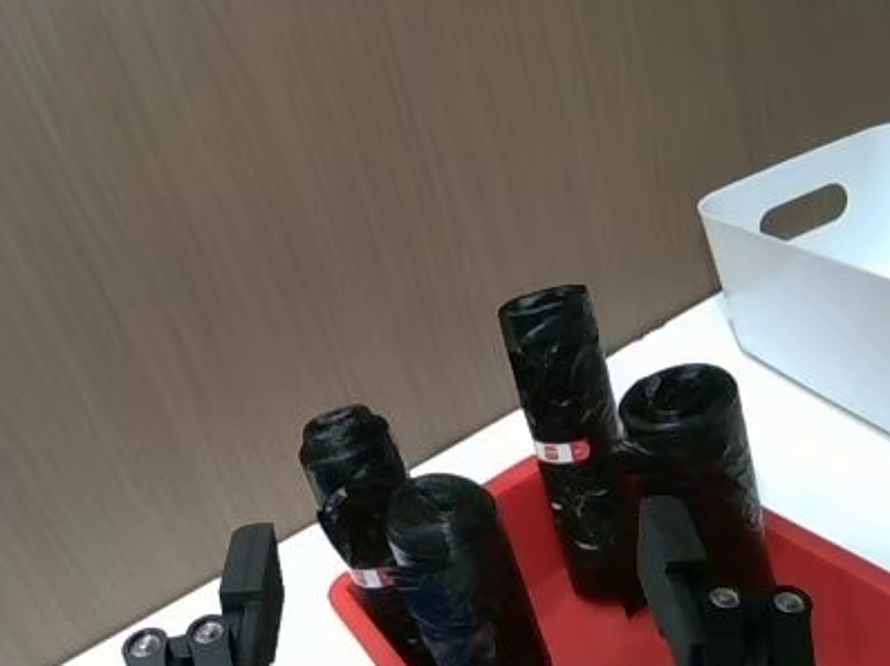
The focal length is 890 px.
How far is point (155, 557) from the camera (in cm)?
56.8
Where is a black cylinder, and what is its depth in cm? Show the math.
Location: (456, 566)
Edge pixels: (418, 625), (523, 586)
Span in pixels = sqrt((523 - 418)^2 + (625 - 586)^2) = 112 px
Real span ≈ 4.0 cm
Distance = focal length * real span / span in pixels = 890 * 4.0 / 112 = 31.8 cm
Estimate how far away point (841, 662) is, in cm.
37.2
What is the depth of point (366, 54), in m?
0.57
